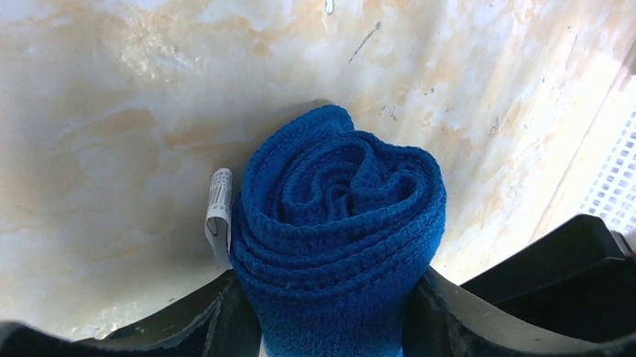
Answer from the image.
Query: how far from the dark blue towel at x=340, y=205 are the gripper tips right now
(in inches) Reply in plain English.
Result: That's about 1.5 in.
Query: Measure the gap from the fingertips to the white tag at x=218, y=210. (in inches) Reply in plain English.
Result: It measures 2.1 in.
